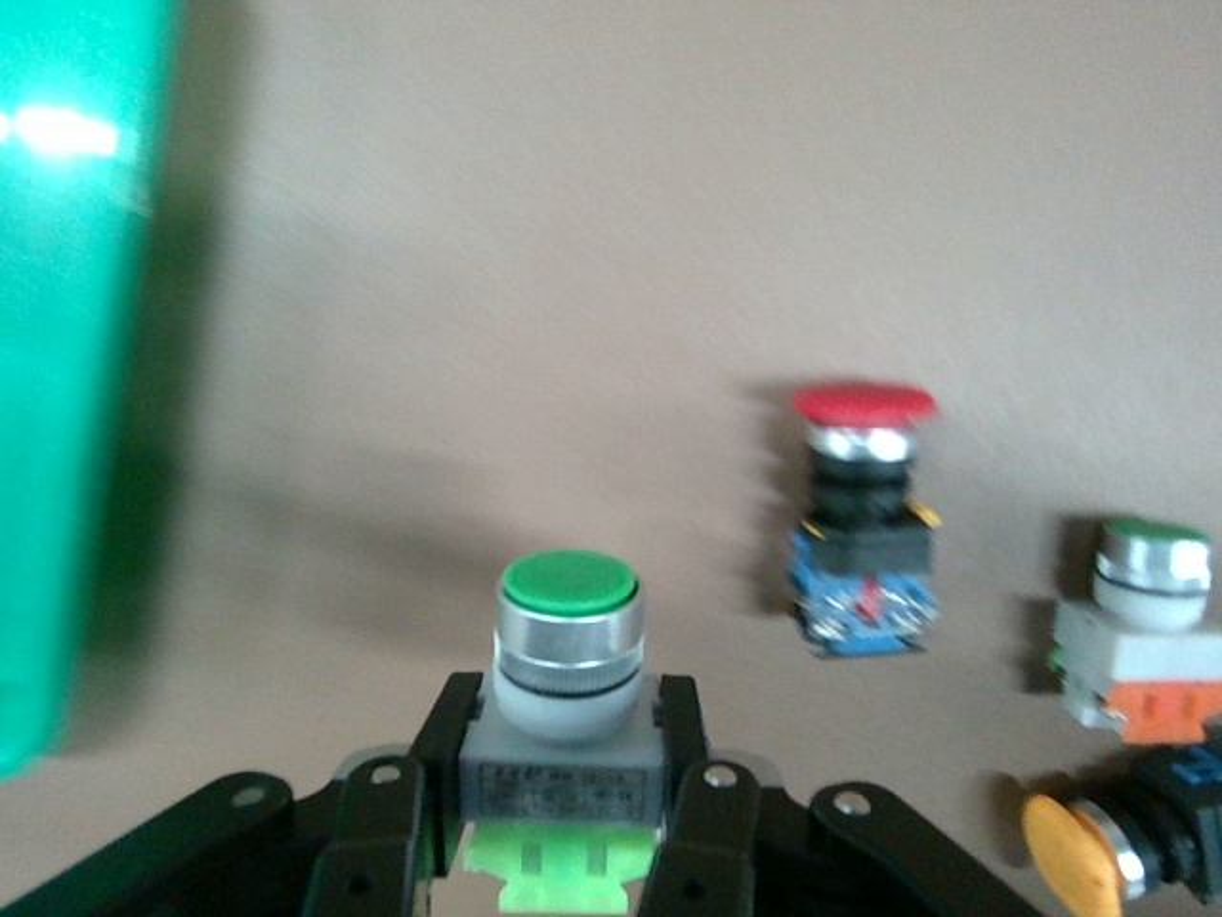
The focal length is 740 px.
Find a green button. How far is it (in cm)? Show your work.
Location: (566, 583)
Endpoints: (503, 583), (636, 583)
Apparent size = 636 - 503 = 133 px
Real size ~ 2.4 cm
Distance from the camera = focal length * real size / apparent size = 740 * 2.4 / 133 = 13.4 cm
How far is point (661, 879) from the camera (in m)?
0.09
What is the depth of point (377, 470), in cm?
22.5
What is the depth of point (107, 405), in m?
0.20
